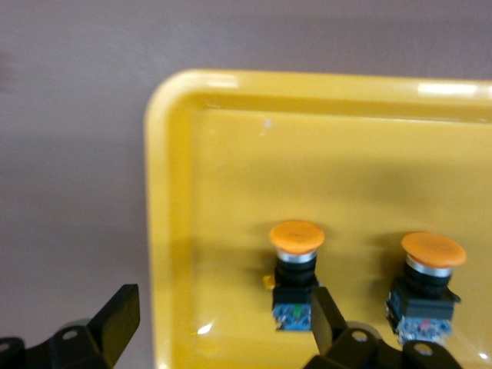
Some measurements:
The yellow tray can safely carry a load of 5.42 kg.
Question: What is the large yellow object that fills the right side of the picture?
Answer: tray

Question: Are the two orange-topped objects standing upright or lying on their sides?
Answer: standing upright

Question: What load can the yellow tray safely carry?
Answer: 5.42 kg

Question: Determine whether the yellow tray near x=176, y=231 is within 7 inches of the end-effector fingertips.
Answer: Yes

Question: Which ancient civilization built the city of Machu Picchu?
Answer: Machu Picchu was built by the Inca civilization.

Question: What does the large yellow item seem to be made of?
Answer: glossy plastic

